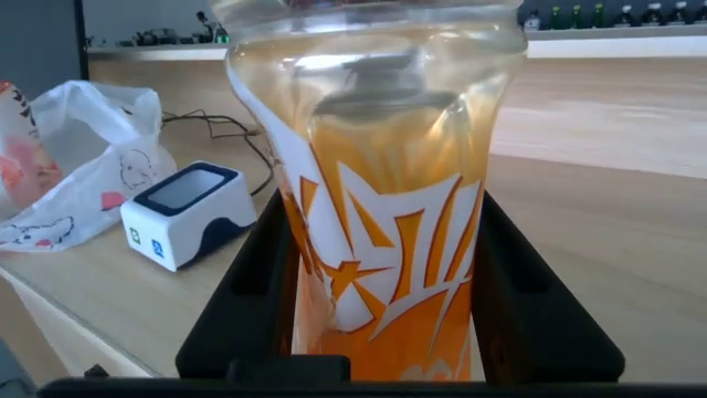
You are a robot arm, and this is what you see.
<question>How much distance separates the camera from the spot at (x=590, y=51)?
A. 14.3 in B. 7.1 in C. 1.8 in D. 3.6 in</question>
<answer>A.</answer>
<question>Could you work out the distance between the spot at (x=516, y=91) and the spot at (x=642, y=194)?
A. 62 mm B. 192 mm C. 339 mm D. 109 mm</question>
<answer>B.</answer>
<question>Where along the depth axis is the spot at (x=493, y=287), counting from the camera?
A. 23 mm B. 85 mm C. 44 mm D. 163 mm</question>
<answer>B.</answer>
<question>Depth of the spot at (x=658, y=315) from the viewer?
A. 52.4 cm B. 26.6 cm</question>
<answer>B.</answer>
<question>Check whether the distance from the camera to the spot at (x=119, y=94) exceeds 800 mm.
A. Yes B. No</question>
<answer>B.</answer>
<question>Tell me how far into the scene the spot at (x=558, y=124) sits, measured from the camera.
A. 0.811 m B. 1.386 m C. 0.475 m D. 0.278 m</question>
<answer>C.</answer>
